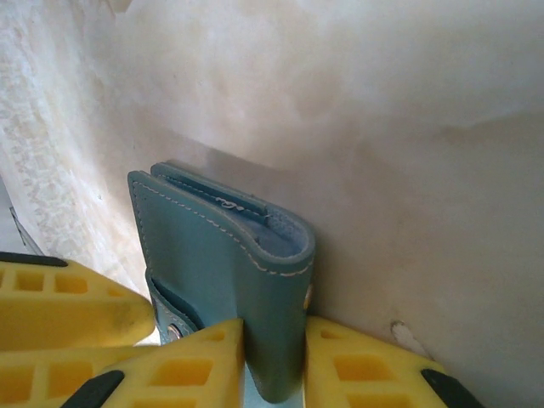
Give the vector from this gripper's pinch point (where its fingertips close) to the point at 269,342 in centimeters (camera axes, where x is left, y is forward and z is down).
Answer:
(0.1, -1.6, -0.4)

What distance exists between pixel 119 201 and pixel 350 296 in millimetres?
137

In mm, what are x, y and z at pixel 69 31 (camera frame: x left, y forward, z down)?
(88, 144, -77)

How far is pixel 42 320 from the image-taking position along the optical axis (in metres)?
0.105

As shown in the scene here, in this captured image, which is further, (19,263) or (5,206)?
(5,206)

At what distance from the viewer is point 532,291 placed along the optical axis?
5.1 centimetres

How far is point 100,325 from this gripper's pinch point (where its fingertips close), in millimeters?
65

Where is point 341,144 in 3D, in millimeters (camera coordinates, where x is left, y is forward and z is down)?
(-14, 67, -13)

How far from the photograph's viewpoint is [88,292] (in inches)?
4.57

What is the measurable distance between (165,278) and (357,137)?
83mm

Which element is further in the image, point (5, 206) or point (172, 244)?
point (5, 206)

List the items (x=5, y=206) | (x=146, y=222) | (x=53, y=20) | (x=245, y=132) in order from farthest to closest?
(x=5, y=206)
(x=53, y=20)
(x=146, y=222)
(x=245, y=132)

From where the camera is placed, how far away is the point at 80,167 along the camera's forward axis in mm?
200

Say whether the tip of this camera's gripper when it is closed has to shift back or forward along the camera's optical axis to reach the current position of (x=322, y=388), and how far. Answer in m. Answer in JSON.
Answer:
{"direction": "back", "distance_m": 0.035}

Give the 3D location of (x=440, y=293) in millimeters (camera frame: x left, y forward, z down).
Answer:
(-32, 63, 16)

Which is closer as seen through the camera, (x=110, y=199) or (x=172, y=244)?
(x=172, y=244)

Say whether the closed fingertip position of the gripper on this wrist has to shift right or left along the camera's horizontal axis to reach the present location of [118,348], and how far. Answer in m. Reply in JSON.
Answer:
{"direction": "left", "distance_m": 0.044}

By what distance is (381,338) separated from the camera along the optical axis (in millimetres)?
77

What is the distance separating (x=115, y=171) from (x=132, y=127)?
0.038 metres

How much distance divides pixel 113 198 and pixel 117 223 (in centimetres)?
1.6

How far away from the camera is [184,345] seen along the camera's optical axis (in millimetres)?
74

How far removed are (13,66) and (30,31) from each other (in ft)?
0.229

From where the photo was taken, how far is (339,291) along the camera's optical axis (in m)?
0.081

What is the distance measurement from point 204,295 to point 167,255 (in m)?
0.019

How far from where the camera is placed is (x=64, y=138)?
204 mm

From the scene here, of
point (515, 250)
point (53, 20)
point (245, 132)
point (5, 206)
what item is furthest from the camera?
point (5, 206)

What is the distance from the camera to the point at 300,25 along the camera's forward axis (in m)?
0.064
